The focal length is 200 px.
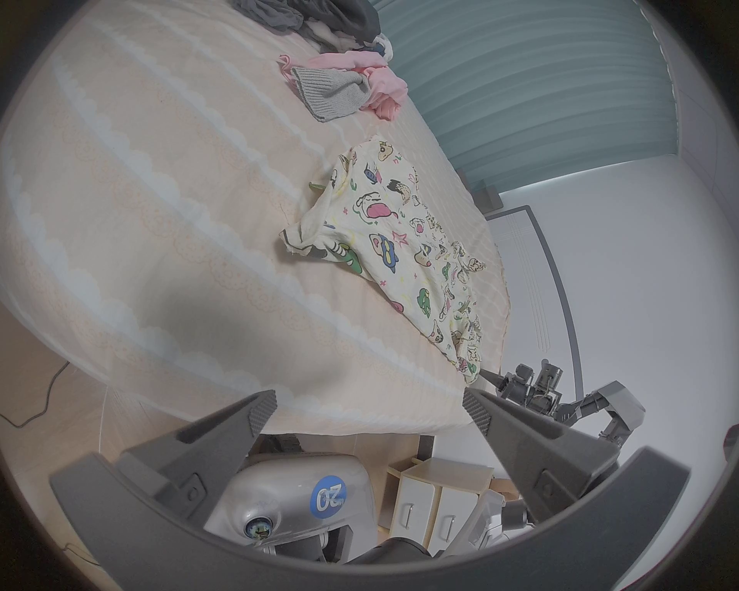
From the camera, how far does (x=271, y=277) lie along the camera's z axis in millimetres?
139

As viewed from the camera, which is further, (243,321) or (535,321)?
(535,321)

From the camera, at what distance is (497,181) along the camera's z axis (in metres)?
1.446

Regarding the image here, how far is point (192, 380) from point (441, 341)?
0.336m

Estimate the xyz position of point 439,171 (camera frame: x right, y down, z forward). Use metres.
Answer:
(0.300, -0.528, 0.736)

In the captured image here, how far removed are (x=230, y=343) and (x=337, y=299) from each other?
3.91 inches

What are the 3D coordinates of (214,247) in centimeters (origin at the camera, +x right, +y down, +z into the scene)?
(-10.1, -3.2, 10.8)

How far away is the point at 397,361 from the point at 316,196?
0.693 ft

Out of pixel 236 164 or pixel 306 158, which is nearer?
pixel 236 164

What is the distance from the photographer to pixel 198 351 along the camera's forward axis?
0.094 metres

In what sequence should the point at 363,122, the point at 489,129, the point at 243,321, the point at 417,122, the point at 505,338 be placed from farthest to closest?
the point at 489,129, the point at 505,338, the point at 417,122, the point at 363,122, the point at 243,321

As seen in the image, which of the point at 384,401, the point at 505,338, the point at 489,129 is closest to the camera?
the point at 384,401

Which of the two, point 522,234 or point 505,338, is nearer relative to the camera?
point 505,338

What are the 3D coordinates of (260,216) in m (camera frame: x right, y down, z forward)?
(-0.084, -0.062, 0.137)

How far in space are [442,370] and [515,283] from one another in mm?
1085

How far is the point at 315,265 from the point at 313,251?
1.04 inches

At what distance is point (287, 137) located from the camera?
164 mm

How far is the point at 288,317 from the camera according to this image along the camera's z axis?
5.71 inches

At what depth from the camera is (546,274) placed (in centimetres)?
96.7

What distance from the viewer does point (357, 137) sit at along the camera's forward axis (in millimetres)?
268

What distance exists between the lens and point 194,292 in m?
0.097

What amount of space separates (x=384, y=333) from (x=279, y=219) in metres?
0.162

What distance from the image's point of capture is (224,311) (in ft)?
0.360
